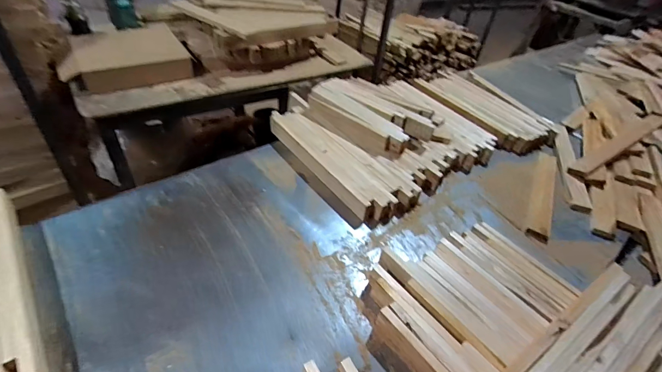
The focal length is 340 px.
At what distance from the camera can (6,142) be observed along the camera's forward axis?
1174 millimetres

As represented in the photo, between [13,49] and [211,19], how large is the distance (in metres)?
0.630

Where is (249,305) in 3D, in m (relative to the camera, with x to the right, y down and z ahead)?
(-0.168, 0.246, 0.702)

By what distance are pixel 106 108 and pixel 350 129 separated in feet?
2.635

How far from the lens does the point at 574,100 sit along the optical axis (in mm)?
1859

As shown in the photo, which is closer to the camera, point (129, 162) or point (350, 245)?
point (350, 245)

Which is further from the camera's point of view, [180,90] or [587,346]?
[180,90]

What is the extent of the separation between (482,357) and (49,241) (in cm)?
93.0

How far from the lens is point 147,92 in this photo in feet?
4.016

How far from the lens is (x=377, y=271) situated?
735 millimetres

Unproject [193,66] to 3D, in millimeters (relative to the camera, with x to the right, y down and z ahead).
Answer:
(-531, -460, 1314)

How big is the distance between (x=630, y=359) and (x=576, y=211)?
1.806 ft

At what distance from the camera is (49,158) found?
1.257m

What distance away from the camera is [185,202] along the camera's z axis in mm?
883

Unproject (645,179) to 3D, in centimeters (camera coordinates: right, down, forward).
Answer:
(107.6, -2.3, 116.6)

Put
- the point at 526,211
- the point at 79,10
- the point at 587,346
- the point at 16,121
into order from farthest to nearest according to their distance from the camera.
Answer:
the point at 79,10, the point at 16,121, the point at 526,211, the point at 587,346

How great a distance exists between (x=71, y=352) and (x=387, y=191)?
75.9 cm

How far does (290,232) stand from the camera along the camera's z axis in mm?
849

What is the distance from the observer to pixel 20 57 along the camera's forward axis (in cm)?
107.1

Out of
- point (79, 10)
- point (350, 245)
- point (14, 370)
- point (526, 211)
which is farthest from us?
point (79, 10)

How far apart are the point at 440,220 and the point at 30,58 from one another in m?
1.386

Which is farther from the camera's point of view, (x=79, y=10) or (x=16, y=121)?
(x=79, y=10)

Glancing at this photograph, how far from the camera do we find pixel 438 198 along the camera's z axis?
40.30 inches
